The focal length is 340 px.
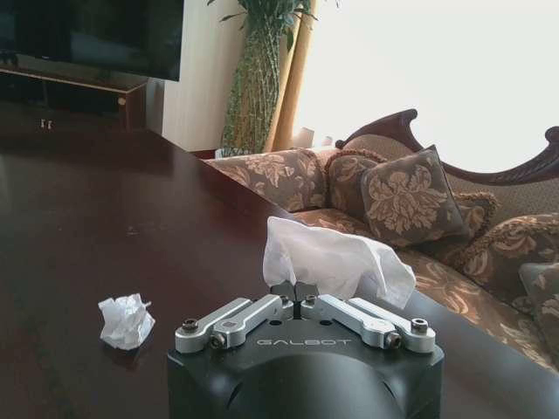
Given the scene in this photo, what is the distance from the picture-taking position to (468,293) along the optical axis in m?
1.12

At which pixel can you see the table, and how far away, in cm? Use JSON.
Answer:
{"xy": [104, 218], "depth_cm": 44.5}

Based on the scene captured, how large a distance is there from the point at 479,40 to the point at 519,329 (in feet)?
5.09

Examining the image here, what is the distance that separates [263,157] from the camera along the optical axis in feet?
4.80

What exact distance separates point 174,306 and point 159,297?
20mm

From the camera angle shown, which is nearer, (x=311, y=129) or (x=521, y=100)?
(x=521, y=100)

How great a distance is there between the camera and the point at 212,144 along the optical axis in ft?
9.90

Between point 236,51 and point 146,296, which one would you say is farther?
point 236,51

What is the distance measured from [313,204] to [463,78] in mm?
1192

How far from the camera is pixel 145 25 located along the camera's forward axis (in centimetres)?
206.0

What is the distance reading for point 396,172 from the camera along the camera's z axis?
4.383ft

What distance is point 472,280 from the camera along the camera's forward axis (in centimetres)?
120.1

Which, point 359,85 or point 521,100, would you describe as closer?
point 521,100

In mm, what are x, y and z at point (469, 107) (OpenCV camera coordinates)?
(1093, -592, 1915)

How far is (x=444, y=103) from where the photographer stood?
2.00m

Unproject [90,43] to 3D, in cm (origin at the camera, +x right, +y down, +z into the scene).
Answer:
(-112.5, -102.7, 204.7)

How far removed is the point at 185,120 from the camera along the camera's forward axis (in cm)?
271.2

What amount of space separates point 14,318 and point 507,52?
222.9 centimetres
